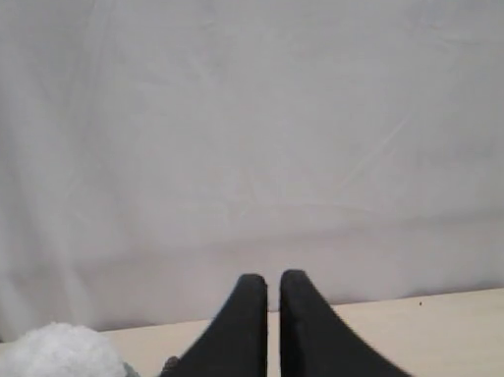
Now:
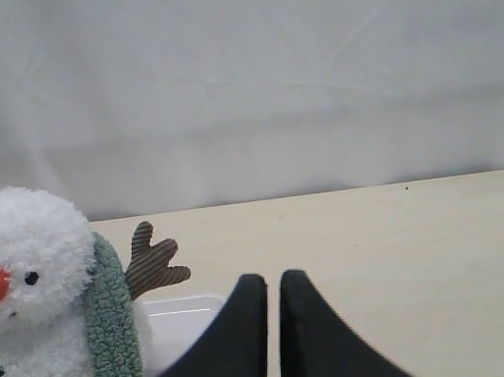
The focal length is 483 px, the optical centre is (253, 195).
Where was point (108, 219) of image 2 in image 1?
[128, 328]
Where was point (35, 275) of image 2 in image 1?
out of view
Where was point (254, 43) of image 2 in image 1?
[272, 168]
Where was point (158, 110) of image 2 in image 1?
[182, 226]
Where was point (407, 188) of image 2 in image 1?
[420, 303]
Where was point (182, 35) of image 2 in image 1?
[207, 161]
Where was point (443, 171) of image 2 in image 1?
[455, 286]
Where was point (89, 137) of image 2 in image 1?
[117, 251]
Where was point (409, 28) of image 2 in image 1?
[413, 157]
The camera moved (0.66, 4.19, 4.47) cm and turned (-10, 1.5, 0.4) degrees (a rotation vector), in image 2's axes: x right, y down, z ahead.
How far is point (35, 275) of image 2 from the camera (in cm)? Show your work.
In image 1: out of view, so can't triangulate
Estimated depth ≈ 31.9 cm
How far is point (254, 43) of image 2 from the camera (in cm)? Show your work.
In image 1: (272, 168)
Lens distortion: small
Corrected for the turn = (272, 168) rotated by (10, -1.5, -0.4) degrees = (259, 82)
Parallax in y = 82 − 43 = 39 px
Pixels from centre = 82 − 195 = -113 px
Depth = (focal length × move down − pixels from centre × move ahead) / parallax = (483 × 4.19 − (-113) × 4.47) / 39 = (2023.77 − (-505.11)) / 39 = 2528.88 / 39 = 64.8 cm
